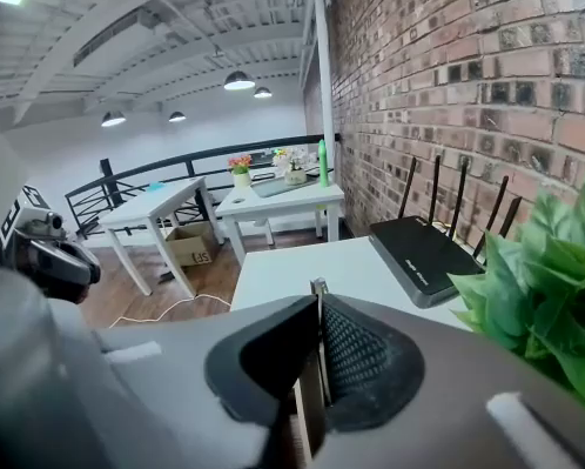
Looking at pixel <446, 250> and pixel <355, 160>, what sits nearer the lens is pixel <446, 250>.
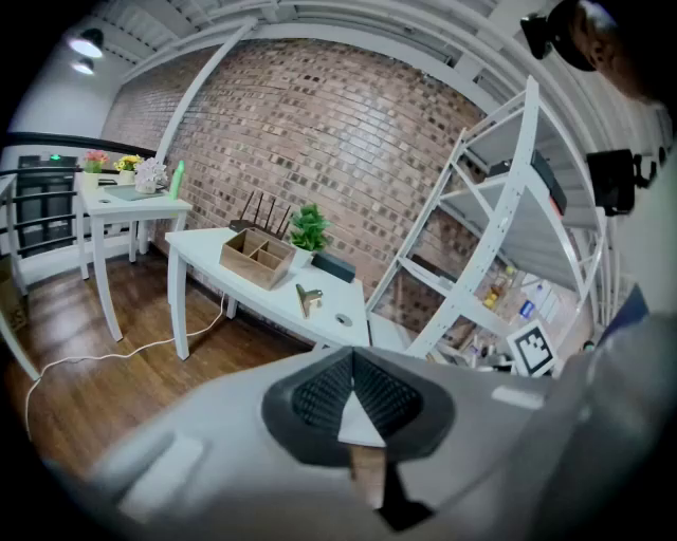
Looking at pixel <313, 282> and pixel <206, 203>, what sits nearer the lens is pixel <313, 282>.
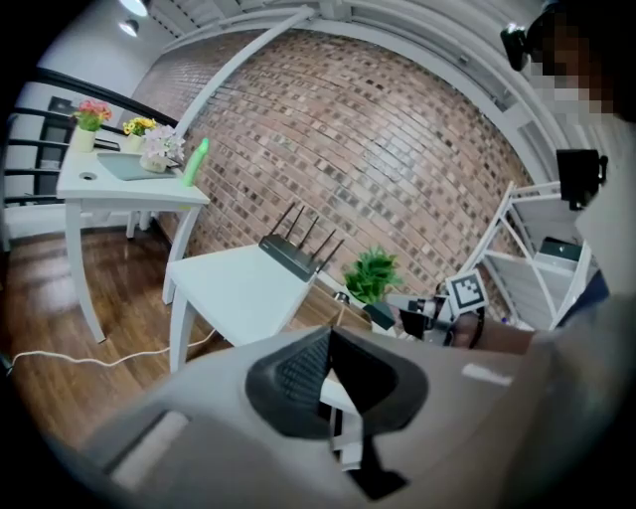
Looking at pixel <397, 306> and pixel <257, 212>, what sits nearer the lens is pixel <397, 306>.
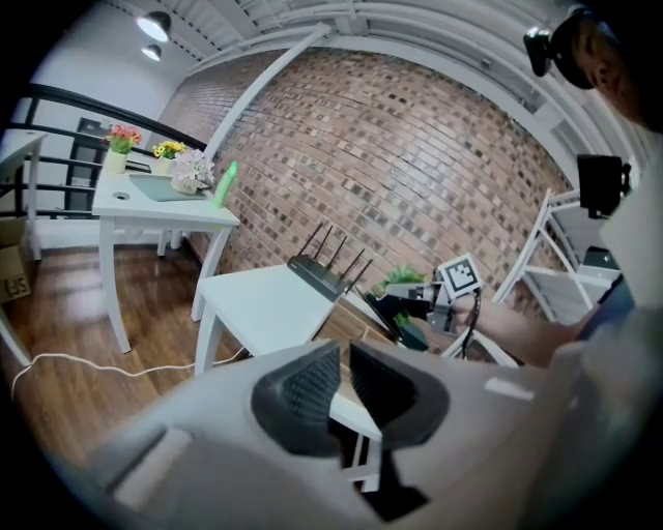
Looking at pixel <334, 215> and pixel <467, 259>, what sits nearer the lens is pixel <467, 259>.
